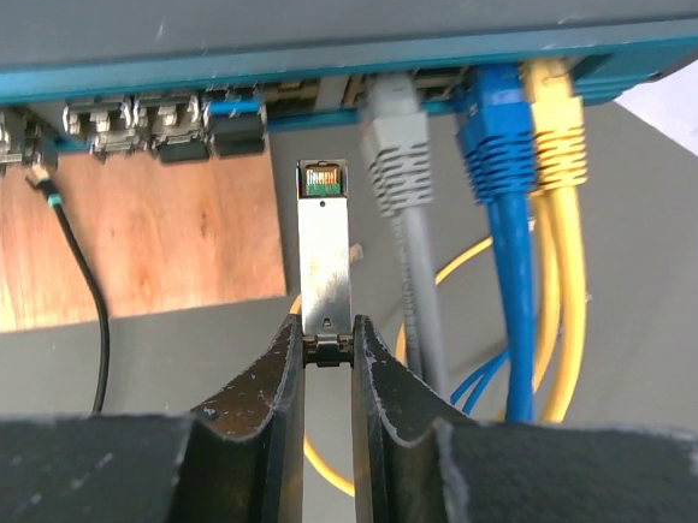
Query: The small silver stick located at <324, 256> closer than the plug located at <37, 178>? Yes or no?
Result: Yes
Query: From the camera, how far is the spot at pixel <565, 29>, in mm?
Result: Approximately 109 millimetres
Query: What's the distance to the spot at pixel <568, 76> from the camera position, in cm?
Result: Approximately 13.2 centimetres
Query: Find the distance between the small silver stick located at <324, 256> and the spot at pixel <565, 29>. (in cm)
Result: Approximately 8.0 centimetres
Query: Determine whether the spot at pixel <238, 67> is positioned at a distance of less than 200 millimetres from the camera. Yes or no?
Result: Yes
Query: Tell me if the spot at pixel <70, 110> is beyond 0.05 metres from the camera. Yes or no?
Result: Yes
